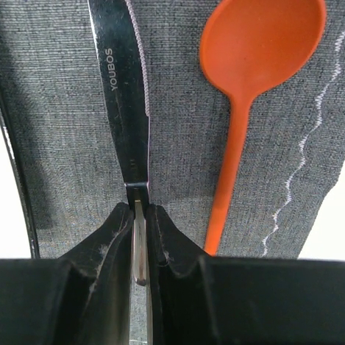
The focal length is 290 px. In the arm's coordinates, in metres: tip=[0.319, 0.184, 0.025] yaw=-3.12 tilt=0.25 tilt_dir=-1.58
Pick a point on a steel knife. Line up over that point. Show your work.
Steel knife: at (125, 110)
Where the gripper would land: (140, 201)
Error right in the picture ≈ -0.005 m
Error up in the picture ≈ 0.058 m
Picture right, in the arm's axes = (cos(yaw), sin(yaw)) = (cos(-3.12), sin(-3.12)) = (-1.000, -0.022)
Picture up, in the arm's axes = (-sin(yaw), cos(yaw)) = (0.022, -1.000)
Move = error right × picture right + error up × picture up = -0.005 × (-1.000, -0.022) + 0.058 × (0.022, -1.000) = (0.006, -0.058) m
Target = tip + move = (0.319, 0.184) + (0.006, -0.058) = (0.325, 0.126) m
Length of the move = √(0.006² + (-0.058)²) = 0.058 m
Lined up before moving (within 0.02 m)? 0.058 ≥ 0.02, so no
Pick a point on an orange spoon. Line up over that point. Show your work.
Orange spoon: at (258, 52)
Where the gripper would land: (140, 201)
Error right in the picture ≈ 0.043 m
Error up in the picture ≈ 0.078 m
Picture right, in the arm's axes = (cos(yaw), sin(yaw)) = (cos(-3.12), sin(-3.12)) = (-1.000, -0.022)
Picture up, in the arm's axes = (-sin(yaw), cos(yaw)) = (0.022, -1.000)
Move = error right × picture right + error up × picture up = 0.043 × (-1.000, -0.022) + 0.078 × (0.022, -1.000) = (-0.041, -0.079) m
Target = tip + move = (0.319, 0.184) + (-0.041, -0.079) = (0.278, 0.105) m
Length of the move = √((-0.041)² + (-0.079)²) = 0.089 m
Lined up before moving (within 0.02 m)? 0.089 ≥ 0.02, so no
